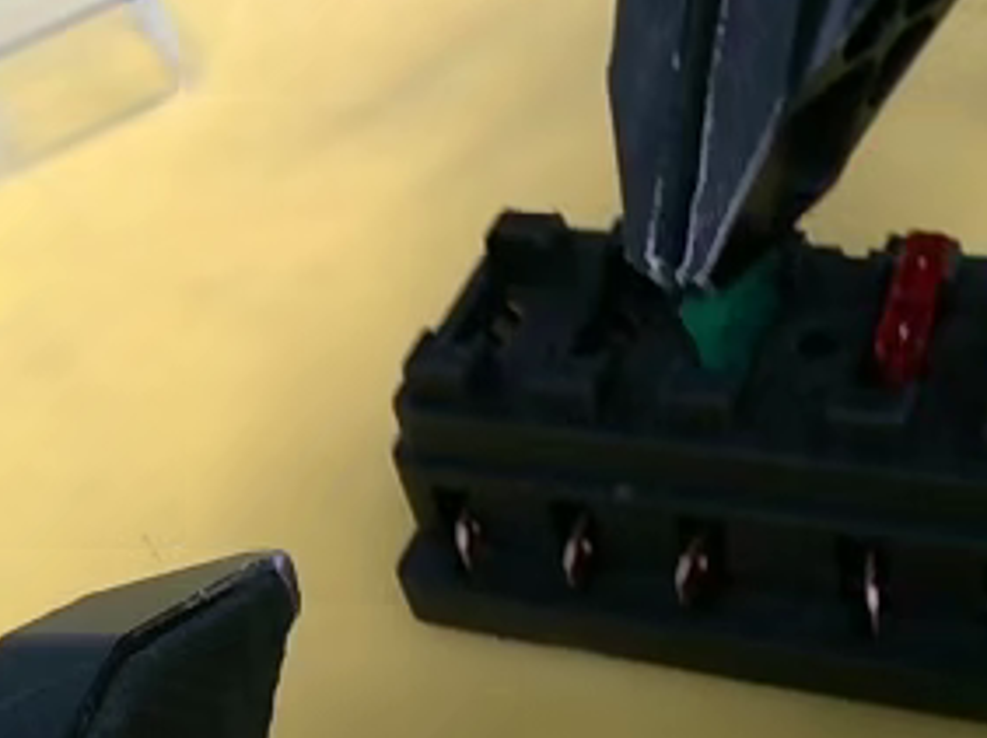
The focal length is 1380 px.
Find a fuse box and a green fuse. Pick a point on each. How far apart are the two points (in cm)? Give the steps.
Fuse box: pixel (971, 484), depth ≈ 13.5 cm
Green fuse: pixel (722, 320), depth ≈ 14.5 cm
Offset across the image ≈ 2.9 cm
Depth offset = 14.5 - 13.5 = 1.0 cm
Distance = √(offset across the image² + depth offset²) = √(2.9² + 1.0²) = 3.1 cm
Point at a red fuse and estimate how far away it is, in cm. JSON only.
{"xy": [925, 257], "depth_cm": 14.9}
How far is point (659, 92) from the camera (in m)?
0.135
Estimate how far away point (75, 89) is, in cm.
28.6
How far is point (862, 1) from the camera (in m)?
0.126
